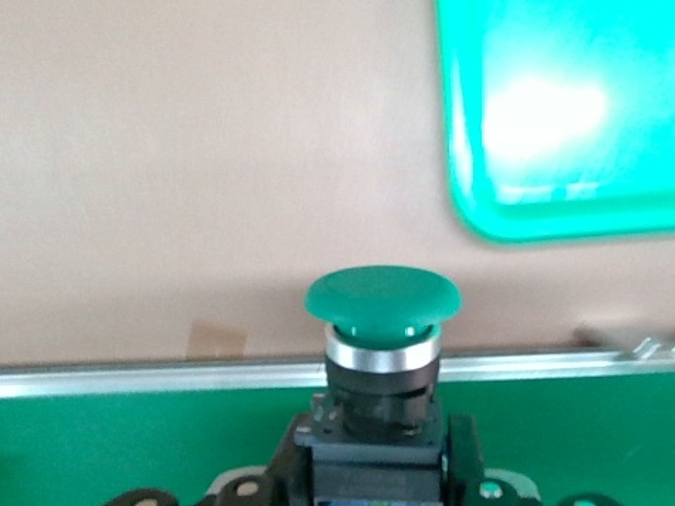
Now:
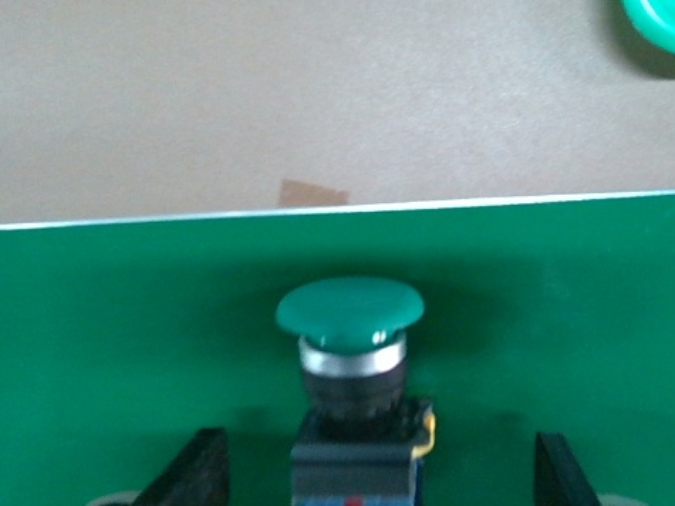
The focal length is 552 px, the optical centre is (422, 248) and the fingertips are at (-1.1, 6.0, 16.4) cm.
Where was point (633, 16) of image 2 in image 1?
[463, 207]
